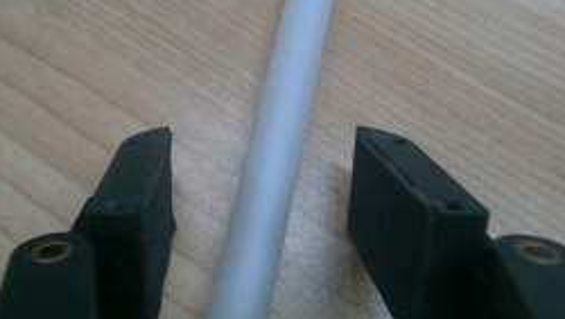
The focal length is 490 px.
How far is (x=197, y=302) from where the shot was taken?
10.5cm

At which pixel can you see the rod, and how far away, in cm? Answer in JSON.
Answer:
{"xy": [288, 116], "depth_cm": 11.4}

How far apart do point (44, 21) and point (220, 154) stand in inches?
2.48

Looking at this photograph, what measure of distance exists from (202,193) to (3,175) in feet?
0.16

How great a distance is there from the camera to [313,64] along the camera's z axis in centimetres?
12.0

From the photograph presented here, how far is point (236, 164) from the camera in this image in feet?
0.38

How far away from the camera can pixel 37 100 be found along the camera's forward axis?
118mm

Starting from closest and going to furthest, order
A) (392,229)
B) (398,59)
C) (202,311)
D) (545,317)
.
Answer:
(545,317) < (392,229) < (202,311) < (398,59)

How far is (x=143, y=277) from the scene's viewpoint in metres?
0.07

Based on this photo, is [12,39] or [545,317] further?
[12,39]

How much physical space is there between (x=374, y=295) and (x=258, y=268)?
2.6cm

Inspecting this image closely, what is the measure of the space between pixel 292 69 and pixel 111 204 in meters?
0.06

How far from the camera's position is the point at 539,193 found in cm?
12.0

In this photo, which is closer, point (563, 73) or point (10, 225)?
point (10, 225)

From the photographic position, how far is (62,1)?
12.9cm

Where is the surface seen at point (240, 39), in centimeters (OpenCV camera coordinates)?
(-1.1, -3.2, 12.9)

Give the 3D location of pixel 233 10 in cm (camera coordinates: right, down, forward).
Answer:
(-1.4, -4.1, 13.2)

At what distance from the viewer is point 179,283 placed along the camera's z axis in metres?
0.11
